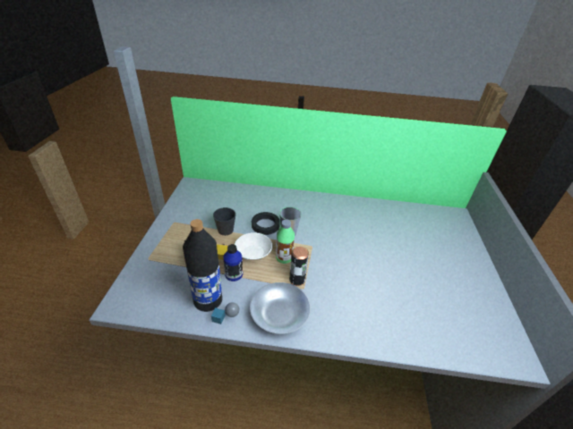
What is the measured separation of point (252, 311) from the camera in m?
0.98

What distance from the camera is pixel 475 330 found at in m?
1.01

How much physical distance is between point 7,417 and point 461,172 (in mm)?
2248

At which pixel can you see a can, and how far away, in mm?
[298, 265], 1039 mm

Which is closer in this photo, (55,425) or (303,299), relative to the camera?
(303,299)

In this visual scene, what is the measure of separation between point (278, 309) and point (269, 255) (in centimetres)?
23.0

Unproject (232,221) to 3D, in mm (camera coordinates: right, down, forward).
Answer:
(-195, 24, 1230)

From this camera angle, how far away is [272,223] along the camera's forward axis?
1.34m

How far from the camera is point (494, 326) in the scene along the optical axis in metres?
1.02

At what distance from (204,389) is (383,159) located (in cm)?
136.7

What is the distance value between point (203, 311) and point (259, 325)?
184mm

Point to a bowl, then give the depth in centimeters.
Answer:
[280,307], 103.3 centimeters

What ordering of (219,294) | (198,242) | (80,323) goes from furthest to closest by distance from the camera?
(80,323)
(219,294)
(198,242)

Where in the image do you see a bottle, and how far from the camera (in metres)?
(285, 242), 1.113 metres

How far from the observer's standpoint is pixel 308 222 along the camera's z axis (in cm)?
135.4

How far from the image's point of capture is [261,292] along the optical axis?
1046mm

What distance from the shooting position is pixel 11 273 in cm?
213.7

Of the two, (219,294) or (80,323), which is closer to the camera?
(219,294)

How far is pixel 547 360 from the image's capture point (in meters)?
0.92

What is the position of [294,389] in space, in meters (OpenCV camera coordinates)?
(0.038, 0.863, 1.681)
